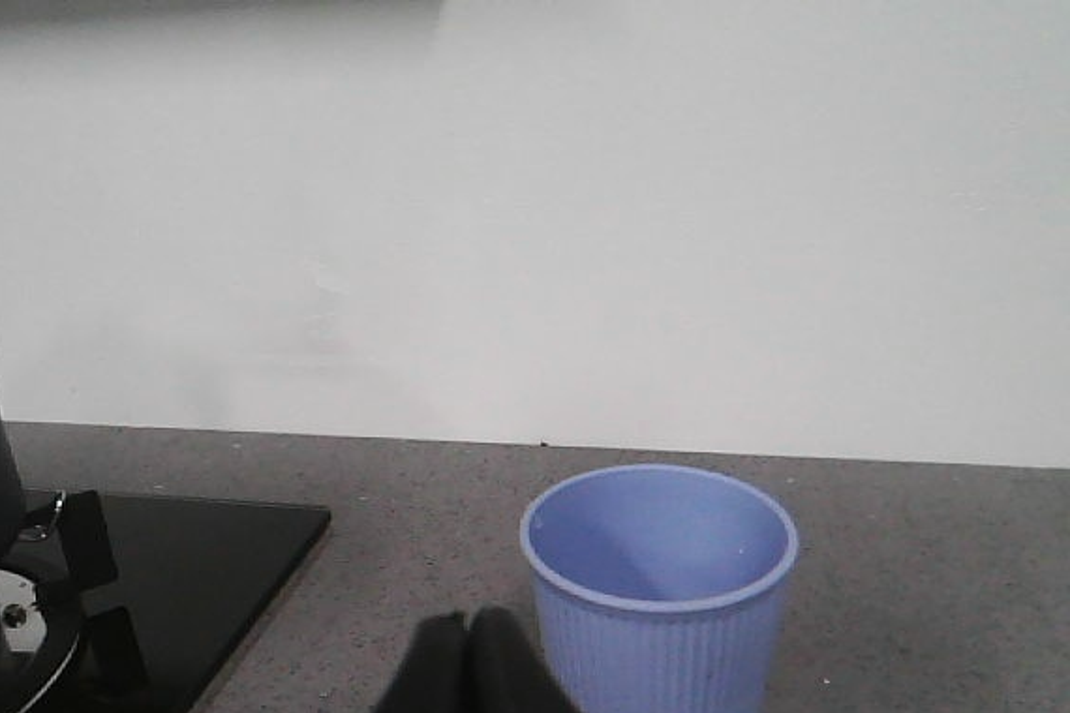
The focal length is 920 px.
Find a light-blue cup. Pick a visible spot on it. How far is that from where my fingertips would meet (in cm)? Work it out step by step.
Where the fingertips would meet: at (481, 680), depth ~ 11.7 cm
Light-blue cup: at (663, 563), depth ~ 32.0 cm
Ahead = object depth - fingertip depth = 32.0 - 11.7 = 20.3 cm
Right of the fingertips ~ 6.4 cm
Down from the fingertips ~ 1.4 cm
Total distance = sqrt(ahead**2 + right**2 + down**2) = sqrt(20.3**2 + 6.4**2 + 1.4**2) = 21.3 cm
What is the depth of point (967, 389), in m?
0.51
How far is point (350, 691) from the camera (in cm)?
38.5
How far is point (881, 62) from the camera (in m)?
0.45
